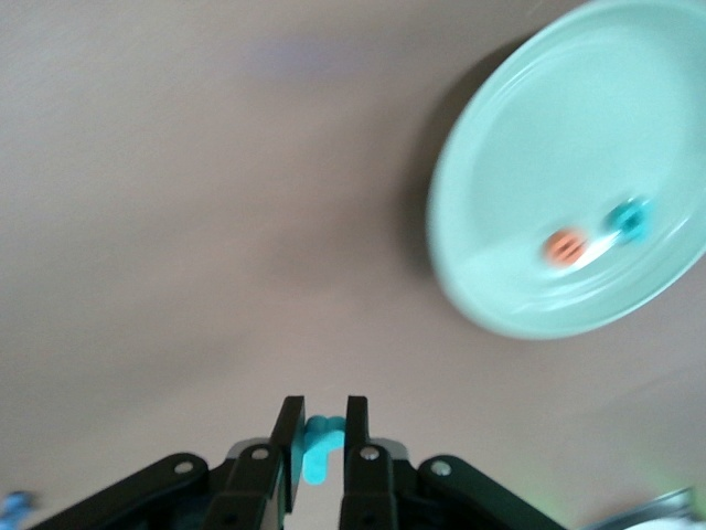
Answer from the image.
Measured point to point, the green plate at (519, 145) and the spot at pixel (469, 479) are 7.7 inches apart.
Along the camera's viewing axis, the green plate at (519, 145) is 9.6 inches out.
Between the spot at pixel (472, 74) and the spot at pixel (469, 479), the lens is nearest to the spot at pixel (469, 479).
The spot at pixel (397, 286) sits 11.0 inches from the camera.
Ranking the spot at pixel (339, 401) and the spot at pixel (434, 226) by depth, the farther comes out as the spot at pixel (339, 401).
